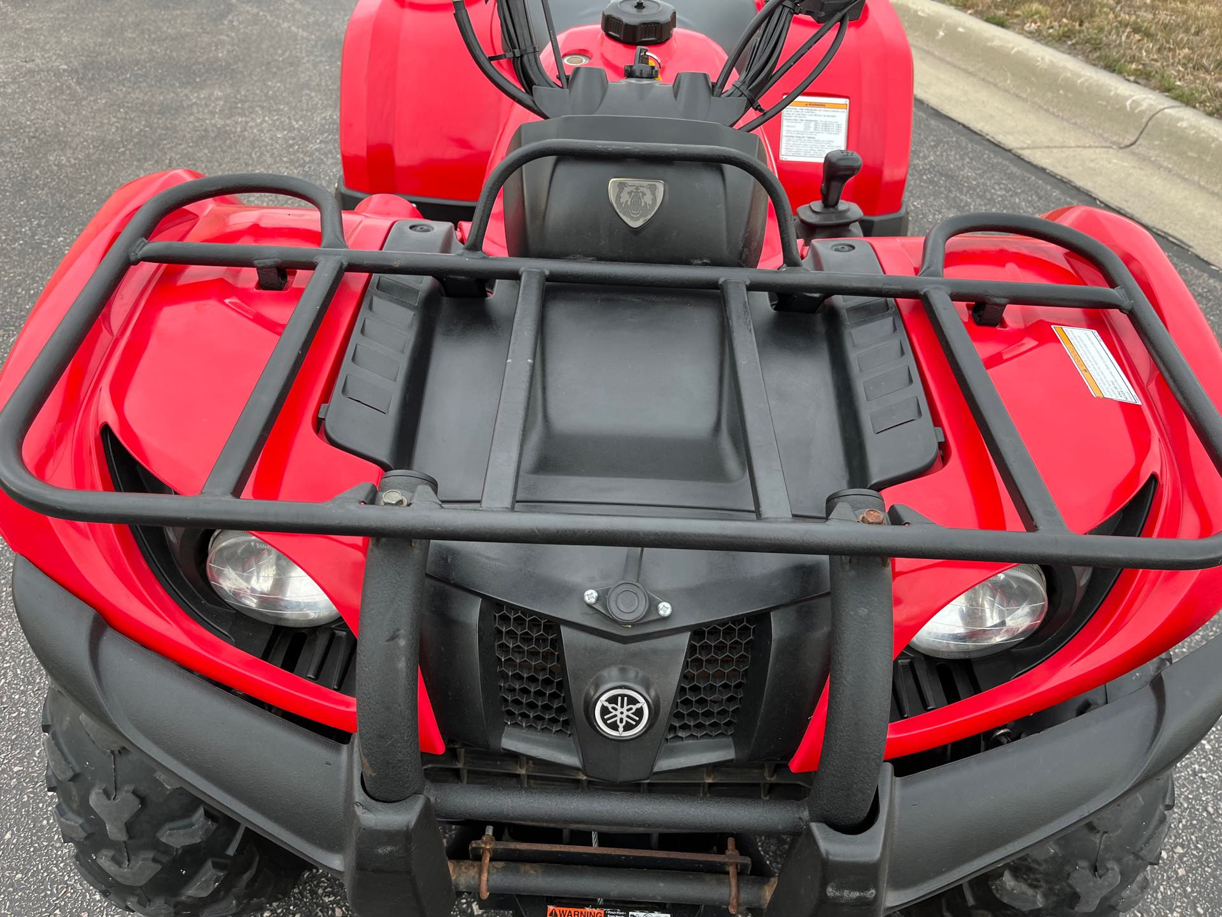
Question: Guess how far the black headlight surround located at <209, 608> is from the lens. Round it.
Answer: 1.2 m

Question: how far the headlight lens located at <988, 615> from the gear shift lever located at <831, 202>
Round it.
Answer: 0.6 m

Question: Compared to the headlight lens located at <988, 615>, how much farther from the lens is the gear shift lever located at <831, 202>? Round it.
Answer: 0.4 m

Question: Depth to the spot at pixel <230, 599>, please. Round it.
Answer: 1.2 m

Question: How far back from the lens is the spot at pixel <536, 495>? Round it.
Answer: 1.2 m

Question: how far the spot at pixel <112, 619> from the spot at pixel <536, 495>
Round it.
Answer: 0.4 m

